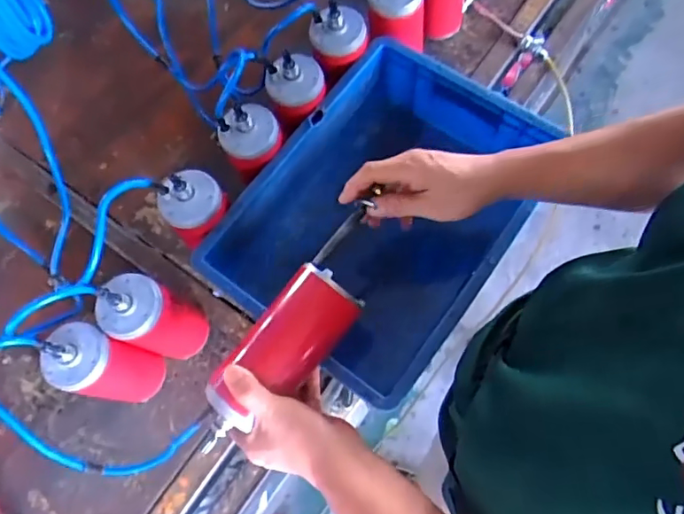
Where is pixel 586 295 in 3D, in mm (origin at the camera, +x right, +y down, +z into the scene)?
(172, 27, 379)

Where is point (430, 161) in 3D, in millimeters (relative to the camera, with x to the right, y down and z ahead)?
(89, -96, 545)

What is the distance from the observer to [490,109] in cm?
68.0

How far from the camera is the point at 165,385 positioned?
0.735m

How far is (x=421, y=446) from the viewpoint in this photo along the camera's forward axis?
1.304 m

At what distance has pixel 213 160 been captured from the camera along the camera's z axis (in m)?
0.916

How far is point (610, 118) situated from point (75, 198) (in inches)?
56.62

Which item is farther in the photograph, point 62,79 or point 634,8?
point 634,8

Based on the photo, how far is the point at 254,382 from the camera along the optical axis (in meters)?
0.501

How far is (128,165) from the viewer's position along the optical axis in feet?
2.885

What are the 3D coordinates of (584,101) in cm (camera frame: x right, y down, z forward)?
(71.5, -45.8, 158.6)

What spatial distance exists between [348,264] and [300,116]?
0.218 meters

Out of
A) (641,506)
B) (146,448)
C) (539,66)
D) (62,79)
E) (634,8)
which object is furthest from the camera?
(634,8)

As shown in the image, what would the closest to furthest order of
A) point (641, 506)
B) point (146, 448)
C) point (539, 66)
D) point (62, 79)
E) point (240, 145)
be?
point (641, 506), point (240, 145), point (146, 448), point (539, 66), point (62, 79)

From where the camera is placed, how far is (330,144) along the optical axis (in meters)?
0.726

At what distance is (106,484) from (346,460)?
390 millimetres

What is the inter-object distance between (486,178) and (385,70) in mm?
269

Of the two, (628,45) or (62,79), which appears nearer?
(62,79)

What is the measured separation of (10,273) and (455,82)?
0.714 m

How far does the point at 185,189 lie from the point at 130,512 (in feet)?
1.364

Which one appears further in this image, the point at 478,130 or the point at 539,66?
the point at 539,66

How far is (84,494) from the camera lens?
0.692 m

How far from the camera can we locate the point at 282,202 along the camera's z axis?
28.59 inches
